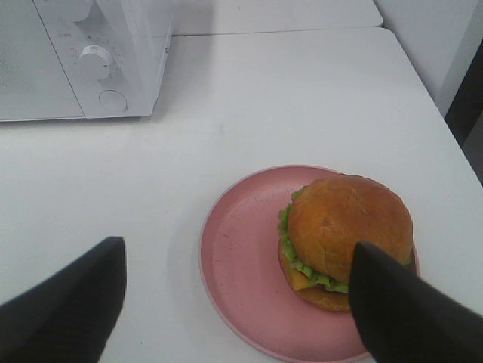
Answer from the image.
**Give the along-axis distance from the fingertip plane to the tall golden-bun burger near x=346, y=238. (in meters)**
About 0.146 m, forward only.

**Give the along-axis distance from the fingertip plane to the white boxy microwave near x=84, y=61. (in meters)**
About 0.361 m, forward only.

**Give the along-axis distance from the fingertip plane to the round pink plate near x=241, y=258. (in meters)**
About 0.216 m, forward only.

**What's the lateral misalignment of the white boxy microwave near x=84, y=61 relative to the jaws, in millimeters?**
It's 176 mm left.

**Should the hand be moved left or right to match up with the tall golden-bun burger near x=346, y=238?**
Should be right.

